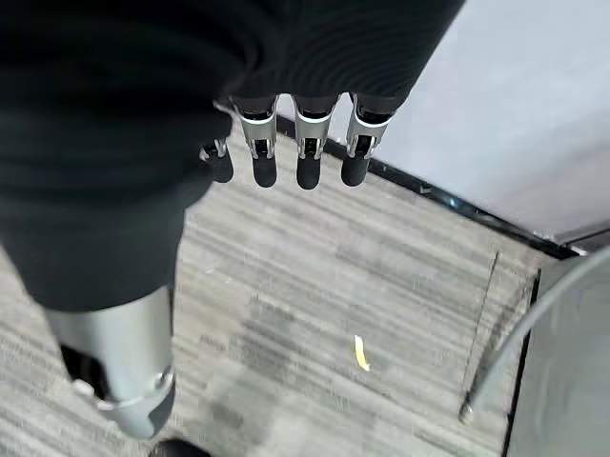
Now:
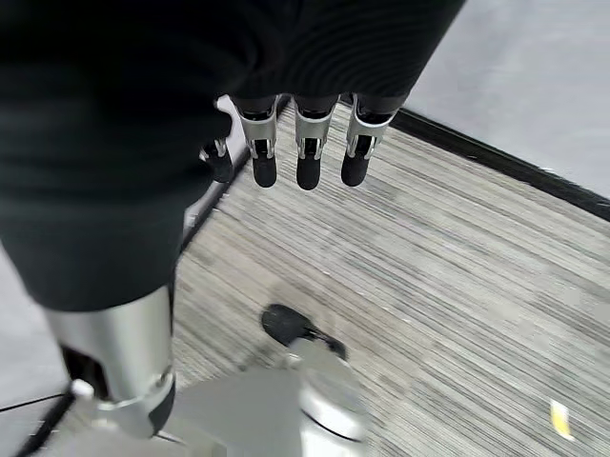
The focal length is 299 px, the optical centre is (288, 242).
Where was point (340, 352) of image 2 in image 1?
hidden
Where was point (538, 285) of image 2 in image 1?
[340, 240]
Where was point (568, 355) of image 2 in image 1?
[365, 297]
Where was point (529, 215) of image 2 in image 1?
[334, 183]
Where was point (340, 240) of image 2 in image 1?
hidden
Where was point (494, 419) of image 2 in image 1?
[304, 360]
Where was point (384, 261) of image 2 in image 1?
[209, 228]
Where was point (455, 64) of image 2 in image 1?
hidden
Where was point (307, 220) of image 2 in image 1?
hidden
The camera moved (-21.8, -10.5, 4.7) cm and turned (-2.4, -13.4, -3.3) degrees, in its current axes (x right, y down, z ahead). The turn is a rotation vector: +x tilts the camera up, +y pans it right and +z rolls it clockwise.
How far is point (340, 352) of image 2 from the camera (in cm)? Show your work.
In image 1: hidden, so can't triangulate
Estimated depth: about 57.6 cm
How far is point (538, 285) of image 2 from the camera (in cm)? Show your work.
In image 1: (340, 240)
Lens distortion: small
Corrected for the turn = (340, 240) rotated by (2.4, 13.4, 3.3) degrees = (417, 232)
Shift in x = 417 - 538 = -121 px
Pixels from centre = 417 - 288 = 129 px
Depth = (focal length * move right - pixels from centre * move ahead) / shift = (299 * (-21.8) - 129 * 4.7) / (-121) = (-6518.2 - 606.3) / (-121) = -7124.5 / (-121) = 58.9 cm
